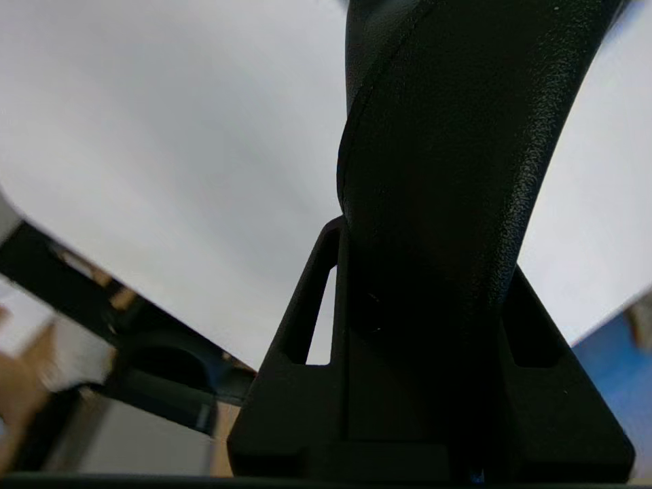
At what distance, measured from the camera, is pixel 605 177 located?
372 millimetres

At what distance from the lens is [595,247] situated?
39.8 cm

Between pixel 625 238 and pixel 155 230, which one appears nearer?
pixel 155 230

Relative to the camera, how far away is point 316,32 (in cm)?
29.9

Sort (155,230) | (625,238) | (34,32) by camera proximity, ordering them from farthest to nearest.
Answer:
(625,238) > (155,230) > (34,32)

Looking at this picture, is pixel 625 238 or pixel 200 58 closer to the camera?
pixel 200 58

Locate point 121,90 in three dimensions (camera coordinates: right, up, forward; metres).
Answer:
(-0.132, 0.100, 0.296)

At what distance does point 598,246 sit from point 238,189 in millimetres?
335

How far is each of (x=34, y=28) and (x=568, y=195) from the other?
0.41 m

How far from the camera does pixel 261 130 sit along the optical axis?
318 mm

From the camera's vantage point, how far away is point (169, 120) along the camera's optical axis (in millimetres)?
307

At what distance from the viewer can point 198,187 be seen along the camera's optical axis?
0.33m

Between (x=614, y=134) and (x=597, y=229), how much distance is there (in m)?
0.09

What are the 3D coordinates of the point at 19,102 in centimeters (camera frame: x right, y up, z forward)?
(-19.1, 8.9, 29.1)

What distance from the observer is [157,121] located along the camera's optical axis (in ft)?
1.00

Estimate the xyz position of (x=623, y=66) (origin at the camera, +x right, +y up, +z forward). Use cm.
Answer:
(24.2, 14.5, 33.6)

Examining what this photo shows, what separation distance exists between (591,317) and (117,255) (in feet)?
1.46

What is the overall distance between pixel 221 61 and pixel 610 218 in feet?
1.18

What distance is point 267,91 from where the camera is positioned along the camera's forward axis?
30.8 centimetres

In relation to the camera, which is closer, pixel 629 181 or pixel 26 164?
pixel 26 164

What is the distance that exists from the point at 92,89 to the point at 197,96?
0.06m

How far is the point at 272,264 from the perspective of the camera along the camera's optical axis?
0.36m

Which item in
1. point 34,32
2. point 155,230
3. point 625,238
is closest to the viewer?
point 34,32
